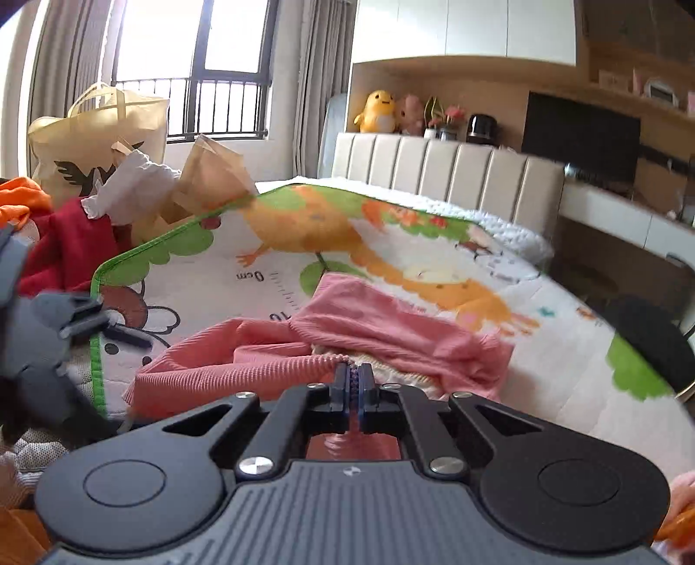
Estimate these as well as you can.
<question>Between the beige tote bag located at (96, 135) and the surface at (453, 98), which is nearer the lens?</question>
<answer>The beige tote bag located at (96, 135)</answer>
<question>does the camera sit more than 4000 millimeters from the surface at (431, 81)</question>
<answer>No</answer>
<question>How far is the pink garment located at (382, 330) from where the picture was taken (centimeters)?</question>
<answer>Around 36.0 centimeters</answer>
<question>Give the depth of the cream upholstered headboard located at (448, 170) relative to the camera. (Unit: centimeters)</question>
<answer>Around 147.6 centimeters</answer>
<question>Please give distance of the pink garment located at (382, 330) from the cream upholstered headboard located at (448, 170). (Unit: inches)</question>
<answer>Around 54.1 inches</answer>
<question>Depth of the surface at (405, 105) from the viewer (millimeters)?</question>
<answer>Around 1908 millimeters</answer>
